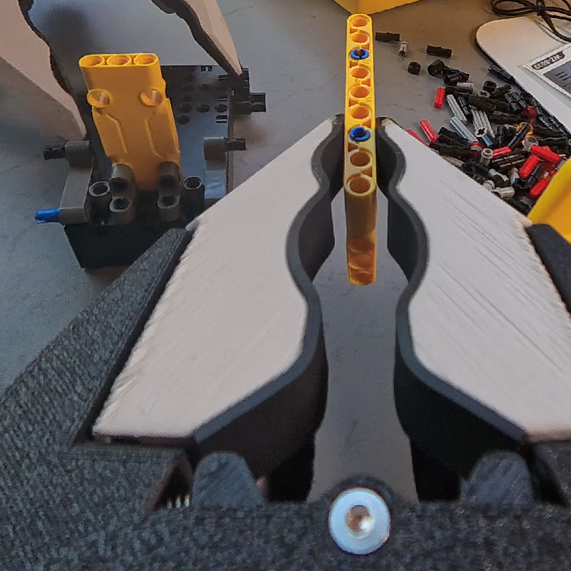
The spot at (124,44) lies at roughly 31.1 centimeters from the camera.
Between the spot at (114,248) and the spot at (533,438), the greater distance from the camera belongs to the spot at (114,248).
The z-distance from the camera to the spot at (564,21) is 33.0 centimeters.
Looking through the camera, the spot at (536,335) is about 7.4 centimeters away.
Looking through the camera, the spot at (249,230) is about 9.7 centimeters away.
